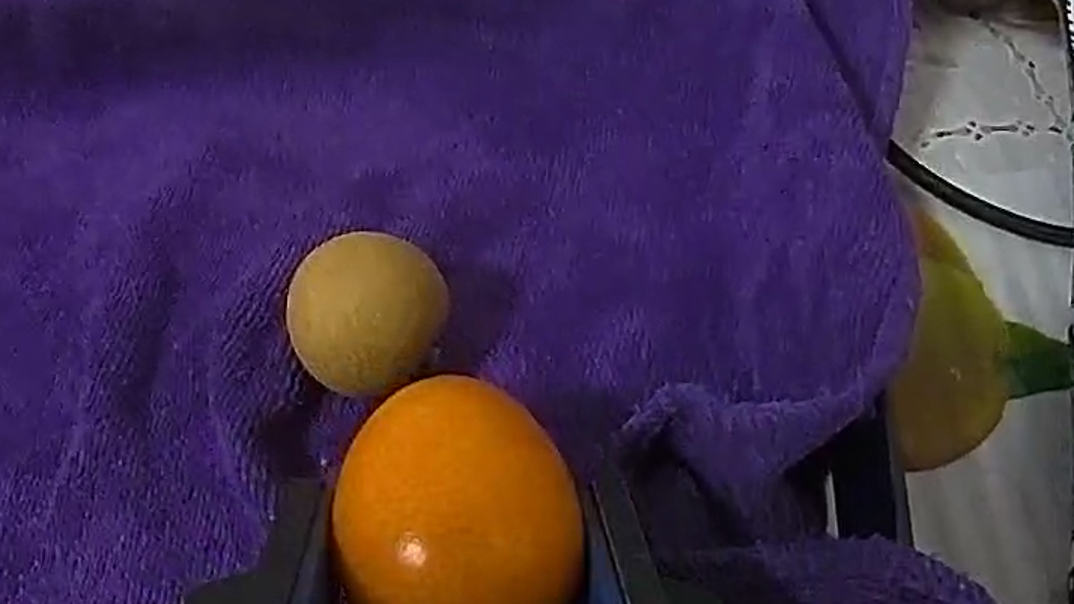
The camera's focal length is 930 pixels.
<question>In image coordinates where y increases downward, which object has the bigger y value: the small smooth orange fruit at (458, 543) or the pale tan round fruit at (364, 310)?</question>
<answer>the small smooth orange fruit</answer>
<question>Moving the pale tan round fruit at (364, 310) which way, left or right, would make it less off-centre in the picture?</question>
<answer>right</answer>
